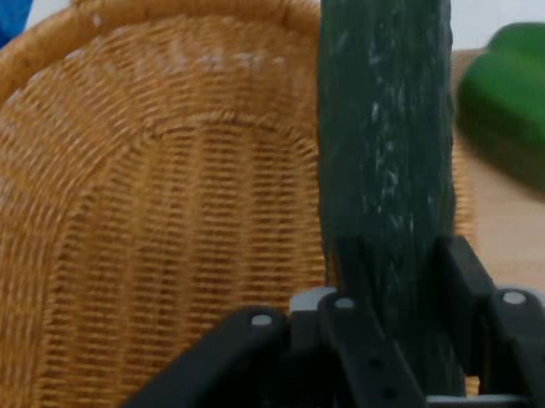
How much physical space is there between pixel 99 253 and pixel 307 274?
11.2cm

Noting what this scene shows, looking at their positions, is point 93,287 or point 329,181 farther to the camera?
point 93,287

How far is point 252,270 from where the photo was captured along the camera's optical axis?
38.7 centimetres

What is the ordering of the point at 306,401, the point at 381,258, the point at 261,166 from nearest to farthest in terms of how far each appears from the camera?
1. the point at 306,401
2. the point at 381,258
3. the point at 261,166

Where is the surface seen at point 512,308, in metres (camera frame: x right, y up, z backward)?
(0.046, -0.020, -0.144)

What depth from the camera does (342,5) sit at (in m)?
0.194

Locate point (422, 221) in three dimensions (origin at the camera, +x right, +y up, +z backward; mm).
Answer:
(38, -4, -187)

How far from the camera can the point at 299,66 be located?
38.7cm

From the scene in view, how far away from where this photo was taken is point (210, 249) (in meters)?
0.393

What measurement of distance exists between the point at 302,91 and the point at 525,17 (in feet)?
0.441

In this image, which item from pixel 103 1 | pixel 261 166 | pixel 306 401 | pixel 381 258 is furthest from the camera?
pixel 261 166

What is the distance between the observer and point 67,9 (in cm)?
36.9

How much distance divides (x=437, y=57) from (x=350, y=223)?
49 mm

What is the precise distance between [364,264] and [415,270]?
1.9 centimetres

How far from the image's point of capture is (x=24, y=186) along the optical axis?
1.306ft

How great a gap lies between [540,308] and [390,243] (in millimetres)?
47

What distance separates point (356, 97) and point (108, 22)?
22.6 centimetres

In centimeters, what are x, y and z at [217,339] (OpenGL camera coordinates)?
(-1.0, -2.5, -13.9)

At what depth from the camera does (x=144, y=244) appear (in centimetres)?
40.0

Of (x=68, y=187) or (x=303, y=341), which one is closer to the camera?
(x=303, y=341)

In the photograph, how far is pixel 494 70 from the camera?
0.338 m

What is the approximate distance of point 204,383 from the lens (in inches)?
4.85

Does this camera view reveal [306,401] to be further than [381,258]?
No
